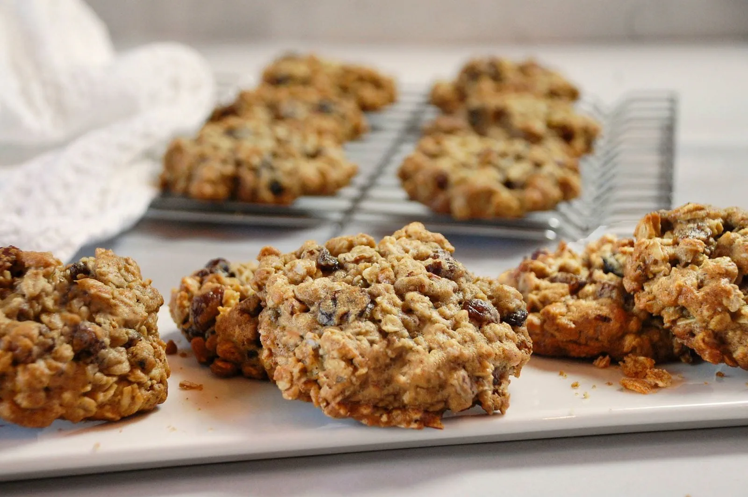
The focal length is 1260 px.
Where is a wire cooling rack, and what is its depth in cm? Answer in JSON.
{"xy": [389, 207], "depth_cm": 53.1}
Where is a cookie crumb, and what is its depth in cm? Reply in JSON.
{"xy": [643, 374], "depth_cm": 36.3}
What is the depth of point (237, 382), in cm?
36.8
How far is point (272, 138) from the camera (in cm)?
53.9
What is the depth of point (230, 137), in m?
0.54
